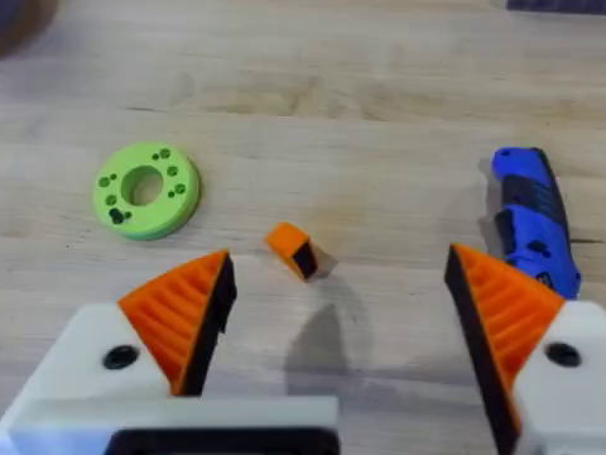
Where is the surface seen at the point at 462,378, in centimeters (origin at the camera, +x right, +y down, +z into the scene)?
(12.4, 11.7, 35.1)

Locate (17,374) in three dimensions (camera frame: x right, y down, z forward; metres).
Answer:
(-0.231, 0.119, 0.392)

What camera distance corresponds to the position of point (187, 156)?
1.428 ft

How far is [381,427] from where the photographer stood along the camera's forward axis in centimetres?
34.8

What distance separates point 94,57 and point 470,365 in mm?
461

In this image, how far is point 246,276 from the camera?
0.396 m

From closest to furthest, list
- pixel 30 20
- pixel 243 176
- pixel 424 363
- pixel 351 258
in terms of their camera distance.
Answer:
1. pixel 424 363
2. pixel 351 258
3. pixel 243 176
4. pixel 30 20

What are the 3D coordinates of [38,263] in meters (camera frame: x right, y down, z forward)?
(-0.230, 0.031, 0.420)

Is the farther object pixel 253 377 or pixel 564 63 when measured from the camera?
pixel 564 63

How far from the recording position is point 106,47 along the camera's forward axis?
19.07 inches

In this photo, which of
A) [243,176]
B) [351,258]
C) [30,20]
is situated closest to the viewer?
[351,258]

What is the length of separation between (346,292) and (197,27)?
0.313 metres

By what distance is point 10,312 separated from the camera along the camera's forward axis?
1.343 ft

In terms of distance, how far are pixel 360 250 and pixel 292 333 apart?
3.47 inches

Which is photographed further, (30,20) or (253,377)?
(30,20)

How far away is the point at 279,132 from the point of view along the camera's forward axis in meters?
0.433

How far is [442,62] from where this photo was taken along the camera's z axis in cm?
43.7

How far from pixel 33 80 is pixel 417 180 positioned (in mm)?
395

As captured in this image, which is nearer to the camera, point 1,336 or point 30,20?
point 1,336

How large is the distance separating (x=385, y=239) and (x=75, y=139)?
12.17 inches

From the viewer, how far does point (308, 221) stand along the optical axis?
0.404 metres

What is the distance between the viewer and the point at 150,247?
0.413 m

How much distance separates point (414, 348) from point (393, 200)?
12.6cm
